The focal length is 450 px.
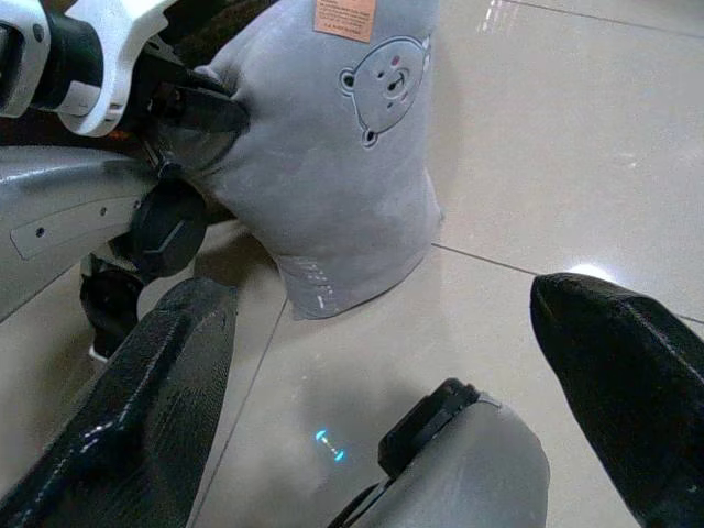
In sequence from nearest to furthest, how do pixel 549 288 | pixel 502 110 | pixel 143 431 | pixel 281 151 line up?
pixel 143 431 → pixel 549 288 → pixel 281 151 → pixel 502 110

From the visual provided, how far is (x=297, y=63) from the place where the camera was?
314 millimetres

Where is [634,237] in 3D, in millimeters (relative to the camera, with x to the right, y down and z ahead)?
(392, -35, 620)

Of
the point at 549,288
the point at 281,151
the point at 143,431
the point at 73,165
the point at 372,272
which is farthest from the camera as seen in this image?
the point at 372,272

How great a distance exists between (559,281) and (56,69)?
247 millimetres

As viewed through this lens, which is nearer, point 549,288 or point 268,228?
point 549,288

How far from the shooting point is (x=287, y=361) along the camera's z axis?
56.2cm

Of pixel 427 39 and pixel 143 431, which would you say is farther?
pixel 427 39

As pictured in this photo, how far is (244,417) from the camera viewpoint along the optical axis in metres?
0.536

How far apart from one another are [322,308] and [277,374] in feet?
0.323

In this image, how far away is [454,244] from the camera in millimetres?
620

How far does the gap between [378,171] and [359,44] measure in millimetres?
121

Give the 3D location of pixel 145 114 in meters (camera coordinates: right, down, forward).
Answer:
(-0.123, -0.088, 0.266)

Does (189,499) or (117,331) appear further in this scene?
(117,331)

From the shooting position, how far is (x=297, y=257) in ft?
1.606

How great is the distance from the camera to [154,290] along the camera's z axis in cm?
43.1

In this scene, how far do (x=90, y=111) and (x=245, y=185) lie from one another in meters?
0.142

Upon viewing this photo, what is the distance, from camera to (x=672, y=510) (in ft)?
0.218

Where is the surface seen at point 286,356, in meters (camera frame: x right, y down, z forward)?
(-0.083, 0.119, 0.564)

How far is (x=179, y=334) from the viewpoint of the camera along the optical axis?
7.1 cm

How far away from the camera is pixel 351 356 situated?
0.563m

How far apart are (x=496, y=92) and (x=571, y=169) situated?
6.83 inches

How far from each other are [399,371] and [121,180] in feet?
1.231
